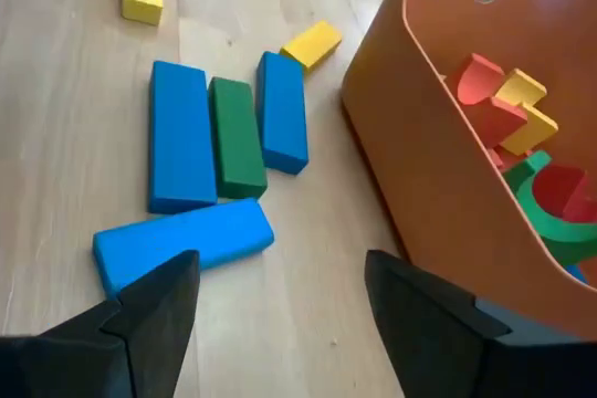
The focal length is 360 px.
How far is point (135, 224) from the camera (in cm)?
14.6
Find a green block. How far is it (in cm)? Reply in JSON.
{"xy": [240, 169], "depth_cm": 18.2}
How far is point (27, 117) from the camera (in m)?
0.17
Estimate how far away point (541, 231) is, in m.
0.21
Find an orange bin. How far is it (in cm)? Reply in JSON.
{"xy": [471, 239], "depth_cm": 16.5}
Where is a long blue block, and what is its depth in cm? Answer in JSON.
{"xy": [226, 231], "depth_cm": 16.0}
